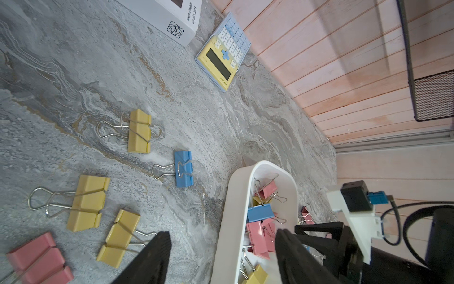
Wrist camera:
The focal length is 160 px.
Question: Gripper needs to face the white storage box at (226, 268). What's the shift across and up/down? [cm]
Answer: Move 0.5 cm to the right and 16.3 cm down to align with the white storage box at (226, 268).

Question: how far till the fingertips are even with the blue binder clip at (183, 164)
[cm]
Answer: 13.3 cm ahead.

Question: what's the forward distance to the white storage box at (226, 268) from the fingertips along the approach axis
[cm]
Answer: 6.7 cm more.

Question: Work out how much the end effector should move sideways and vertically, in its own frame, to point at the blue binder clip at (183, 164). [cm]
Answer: To center the blue binder clip at (183, 164) on the tool axis, the gripper moves 5.7 cm to the left and 4.0 cm down.

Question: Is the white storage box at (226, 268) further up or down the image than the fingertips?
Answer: The white storage box at (226, 268) is further down in the image.

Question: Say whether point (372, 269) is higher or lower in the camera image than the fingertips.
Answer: Point (372, 269) is lower in the camera image.

